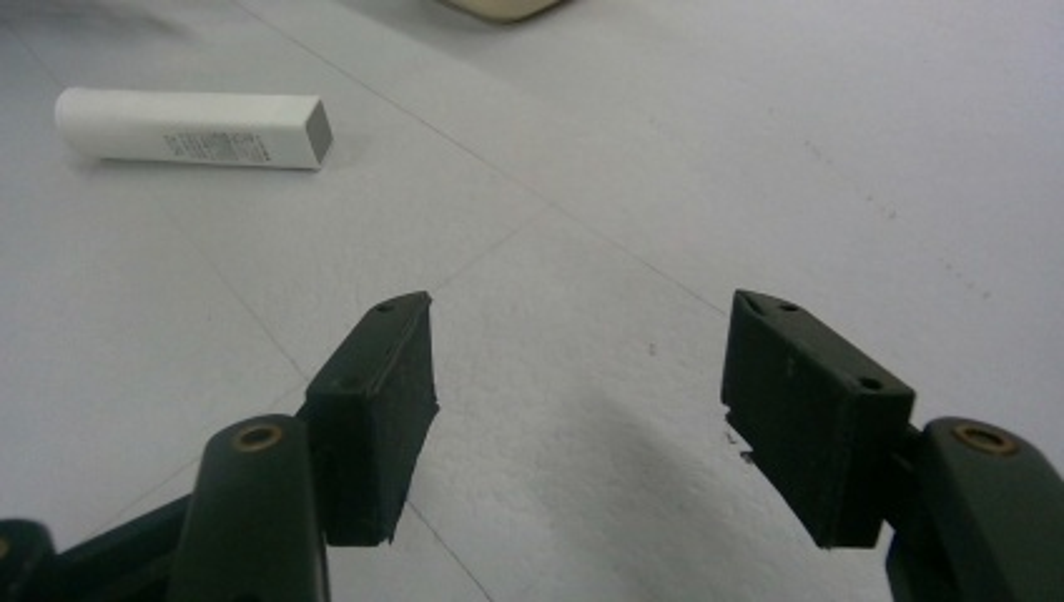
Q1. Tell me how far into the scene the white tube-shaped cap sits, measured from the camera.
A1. 18.3 centimetres

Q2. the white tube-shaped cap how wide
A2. 2.4 centimetres

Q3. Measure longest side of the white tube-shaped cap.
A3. 9.1 centimetres

